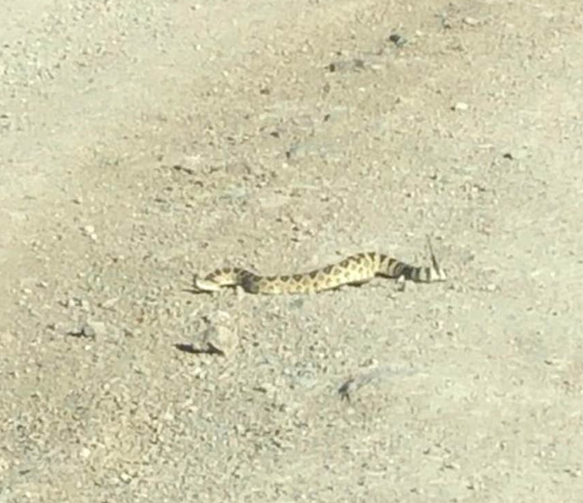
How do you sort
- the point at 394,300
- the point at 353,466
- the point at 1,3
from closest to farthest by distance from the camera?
1. the point at 353,466
2. the point at 394,300
3. the point at 1,3

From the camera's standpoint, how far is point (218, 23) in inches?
515

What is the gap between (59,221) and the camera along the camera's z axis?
10.2 meters

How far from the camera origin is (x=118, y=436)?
26.0 feet

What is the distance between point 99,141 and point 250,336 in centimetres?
277

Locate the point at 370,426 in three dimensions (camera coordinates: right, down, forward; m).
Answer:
(0.28, 0.62, 7.87)

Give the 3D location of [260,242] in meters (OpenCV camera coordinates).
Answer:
(-0.13, -0.04, 9.77)

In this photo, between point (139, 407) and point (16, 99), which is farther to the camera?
point (16, 99)

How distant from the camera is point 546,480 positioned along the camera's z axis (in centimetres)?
743

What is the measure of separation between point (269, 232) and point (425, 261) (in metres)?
0.85

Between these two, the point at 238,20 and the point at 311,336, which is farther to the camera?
the point at 238,20

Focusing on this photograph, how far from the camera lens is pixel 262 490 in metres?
7.45

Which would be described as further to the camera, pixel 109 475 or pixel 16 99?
pixel 16 99

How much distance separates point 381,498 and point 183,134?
4.26 meters

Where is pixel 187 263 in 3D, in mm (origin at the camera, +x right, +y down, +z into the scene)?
(-448, 53, 9567)

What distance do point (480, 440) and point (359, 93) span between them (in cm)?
413

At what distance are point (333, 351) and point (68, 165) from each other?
2.81 meters

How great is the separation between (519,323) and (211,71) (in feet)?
12.9

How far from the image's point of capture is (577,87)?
11547mm

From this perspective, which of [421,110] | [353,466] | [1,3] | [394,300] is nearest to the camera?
[353,466]

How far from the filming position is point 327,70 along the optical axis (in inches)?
472

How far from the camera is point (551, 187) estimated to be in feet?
33.4

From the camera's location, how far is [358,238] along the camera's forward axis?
9.74 metres
